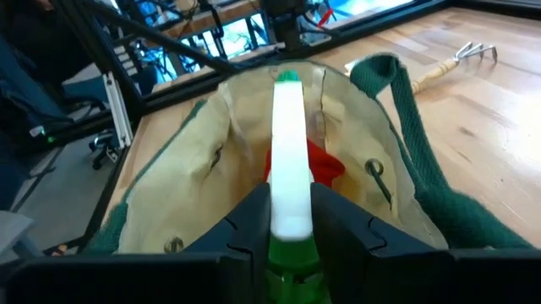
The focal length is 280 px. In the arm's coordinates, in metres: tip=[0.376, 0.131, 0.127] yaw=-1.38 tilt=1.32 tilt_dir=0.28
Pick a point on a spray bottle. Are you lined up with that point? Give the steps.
Spray bottle: pixel (287, 147)
Spot straight below the gripper: (295, 195)
Offset right in the picture ≈ 0.001 m
Offset up in the picture ≈ 0.017 m
Picture right, in the arm's axes = (cos(yaw), sin(yaw)) = (cos(-1.38), sin(-1.38)) = (0.190, -0.982)
Picture up, in the arm's axes = (-sin(yaw), cos(yaw)) = (0.982, 0.190)
Move = offset right × picture right + offset up × picture up = 0.001 × (0.190, -0.982) + 0.017 × (0.982, 0.190) = (0.017, 0.002) m
Target = tip + move = (0.376, 0.131) + (0.017, 0.002) = (0.393, 0.133) m
Distance to move = √(0.017² + 0.002²) = 0.017 m
Lined up (within 0.02 m)? 0.017 < 0.02, so yes
